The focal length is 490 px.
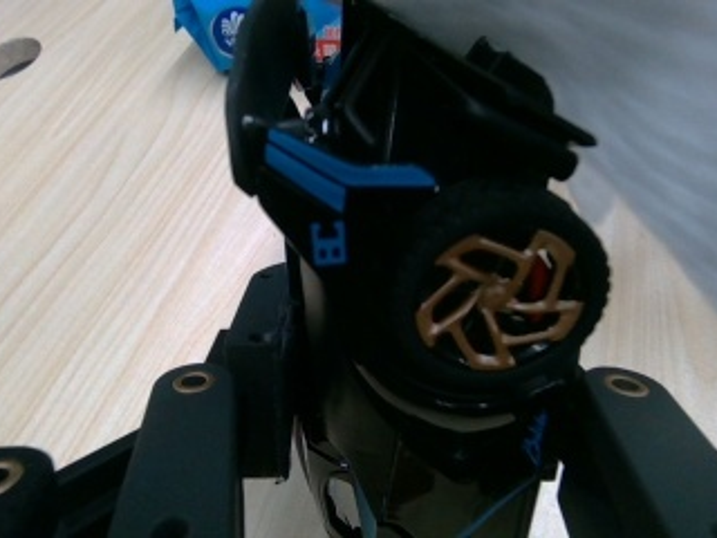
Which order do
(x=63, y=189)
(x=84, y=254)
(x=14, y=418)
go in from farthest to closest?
1. (x=63, y=189)
2. (x=84, y=254)
3. (x=14, y=418)

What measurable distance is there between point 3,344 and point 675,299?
0.960 feet

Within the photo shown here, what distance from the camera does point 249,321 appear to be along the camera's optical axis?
0.08 m

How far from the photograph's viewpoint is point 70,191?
0.863 ft

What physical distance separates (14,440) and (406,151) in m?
0.21

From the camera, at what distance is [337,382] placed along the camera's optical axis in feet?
0.25

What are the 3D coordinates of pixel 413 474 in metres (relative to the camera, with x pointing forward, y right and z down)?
(0.077, 0.009, 0.032)

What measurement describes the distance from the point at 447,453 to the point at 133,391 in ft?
0.54

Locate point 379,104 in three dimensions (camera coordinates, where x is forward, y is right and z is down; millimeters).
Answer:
(65, 3, -22)

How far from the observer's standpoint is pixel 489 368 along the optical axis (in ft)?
0.22

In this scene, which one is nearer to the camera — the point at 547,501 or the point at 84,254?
the point at 547,501

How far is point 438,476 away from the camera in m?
0.08

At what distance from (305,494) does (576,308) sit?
13.8 centimetres

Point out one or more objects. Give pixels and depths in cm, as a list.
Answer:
- black toy car (422, 270): 6.1 cm

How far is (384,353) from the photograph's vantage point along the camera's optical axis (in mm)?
68

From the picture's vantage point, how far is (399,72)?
0.06 metres

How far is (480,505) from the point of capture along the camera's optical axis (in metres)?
0.08
